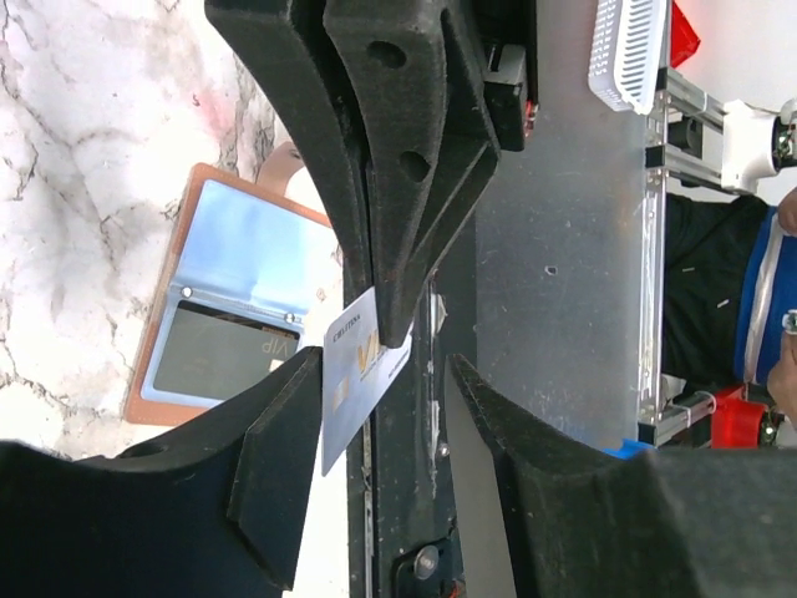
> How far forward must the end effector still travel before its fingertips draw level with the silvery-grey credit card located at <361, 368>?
0.8 cm
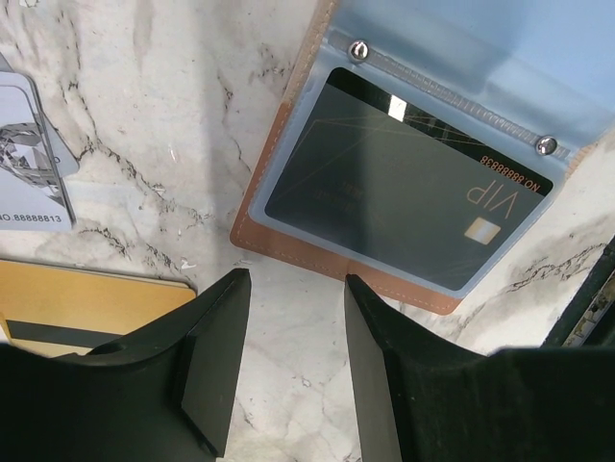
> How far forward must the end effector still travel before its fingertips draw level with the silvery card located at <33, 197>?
1.8 cm
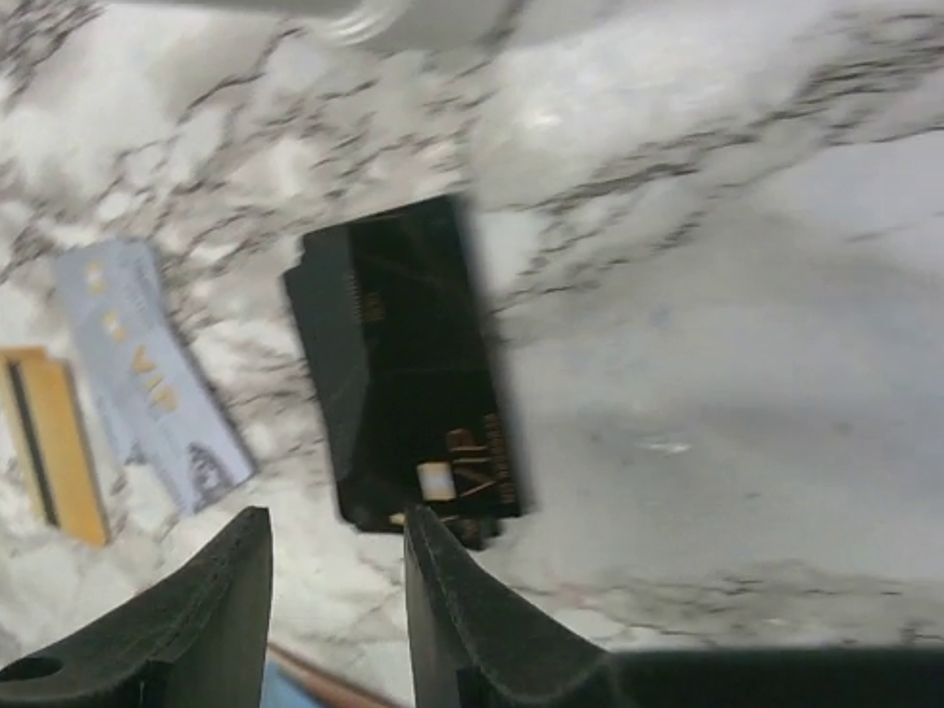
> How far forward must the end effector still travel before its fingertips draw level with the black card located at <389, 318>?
7.2 cm
